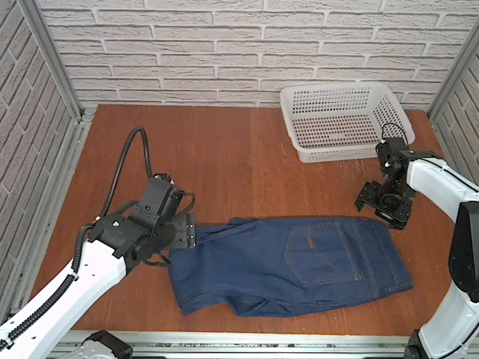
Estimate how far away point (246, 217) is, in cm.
100.0
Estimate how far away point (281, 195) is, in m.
1.042
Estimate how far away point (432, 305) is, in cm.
85.7
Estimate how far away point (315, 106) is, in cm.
122.4
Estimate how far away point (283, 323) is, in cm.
83.2
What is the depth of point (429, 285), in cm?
88.8
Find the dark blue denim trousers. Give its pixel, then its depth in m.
(247, 268), 0.876 m
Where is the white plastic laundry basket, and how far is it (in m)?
(324, 121), 1.224 m
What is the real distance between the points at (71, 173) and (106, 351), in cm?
59.0
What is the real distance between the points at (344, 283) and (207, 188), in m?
0.432
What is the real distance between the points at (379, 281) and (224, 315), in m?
0.362
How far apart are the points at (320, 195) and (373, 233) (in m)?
0.175
